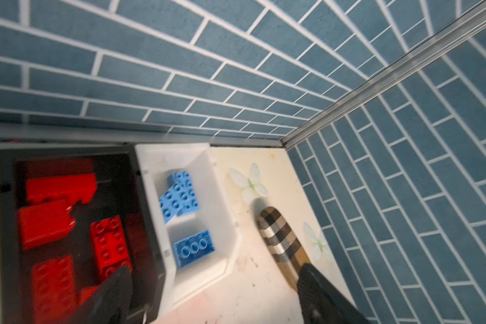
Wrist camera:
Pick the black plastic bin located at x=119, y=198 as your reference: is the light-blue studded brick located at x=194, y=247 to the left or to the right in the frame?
Right.
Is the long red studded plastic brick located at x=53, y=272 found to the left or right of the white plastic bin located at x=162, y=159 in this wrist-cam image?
Left.
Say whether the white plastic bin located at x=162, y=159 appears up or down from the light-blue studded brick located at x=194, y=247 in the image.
Up.
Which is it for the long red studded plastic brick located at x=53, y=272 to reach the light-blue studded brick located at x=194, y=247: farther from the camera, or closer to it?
Farther.
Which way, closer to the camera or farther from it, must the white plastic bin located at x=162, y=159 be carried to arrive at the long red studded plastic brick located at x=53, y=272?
Closer.
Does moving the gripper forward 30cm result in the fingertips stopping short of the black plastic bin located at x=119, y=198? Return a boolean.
False
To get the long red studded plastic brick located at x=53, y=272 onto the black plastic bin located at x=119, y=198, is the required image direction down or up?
Up.
